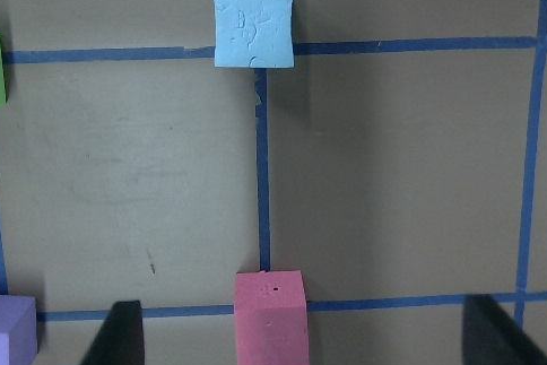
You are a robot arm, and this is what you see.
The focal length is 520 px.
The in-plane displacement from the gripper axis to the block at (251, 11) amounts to 0.8 inches left and 4.3 inches up.
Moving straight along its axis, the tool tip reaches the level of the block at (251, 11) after 8.9 inches.
